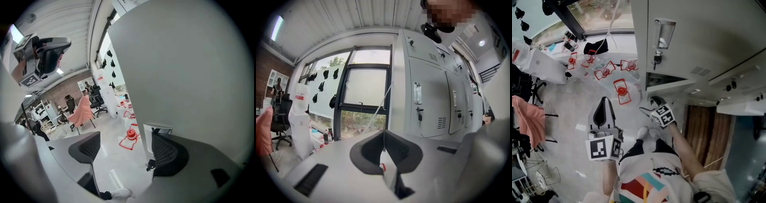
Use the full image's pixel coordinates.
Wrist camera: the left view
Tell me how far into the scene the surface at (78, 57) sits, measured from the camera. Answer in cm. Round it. I'd say 212cm.
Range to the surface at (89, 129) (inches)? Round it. The depth is 55in.
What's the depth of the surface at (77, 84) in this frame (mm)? 3242mm or so.
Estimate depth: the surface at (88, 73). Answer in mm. Depth: 3507mm.
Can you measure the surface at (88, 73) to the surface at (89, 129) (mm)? Around 3826mm, point to point.
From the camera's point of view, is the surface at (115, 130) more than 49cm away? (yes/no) Yes
